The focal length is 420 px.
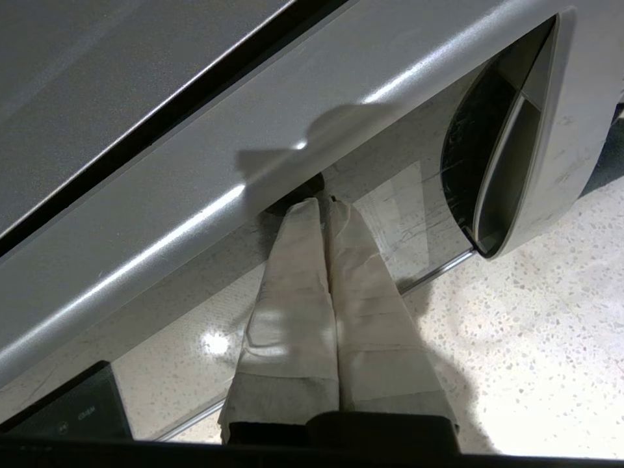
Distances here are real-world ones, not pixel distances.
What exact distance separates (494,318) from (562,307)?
4.8 cm

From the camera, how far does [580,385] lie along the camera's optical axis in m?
0.306

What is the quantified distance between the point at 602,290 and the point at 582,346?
0.145 feet

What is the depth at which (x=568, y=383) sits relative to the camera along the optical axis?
308 millimetres

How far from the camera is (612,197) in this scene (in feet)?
1.107

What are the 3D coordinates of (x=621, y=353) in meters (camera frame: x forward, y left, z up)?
(0.306, -0.216, -0.084)

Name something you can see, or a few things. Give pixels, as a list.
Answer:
- curved handle [517, 149]

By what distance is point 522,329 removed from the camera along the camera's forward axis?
0.325m

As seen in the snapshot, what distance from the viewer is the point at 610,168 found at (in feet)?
1.067

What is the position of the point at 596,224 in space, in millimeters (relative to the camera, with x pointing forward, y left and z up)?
(335, -217, 7)

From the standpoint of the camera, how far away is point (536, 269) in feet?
1.101

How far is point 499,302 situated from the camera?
1.096ft

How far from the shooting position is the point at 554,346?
0.317 meters

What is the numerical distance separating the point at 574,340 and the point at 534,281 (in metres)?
0.049

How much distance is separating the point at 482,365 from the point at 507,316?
43 millimetres
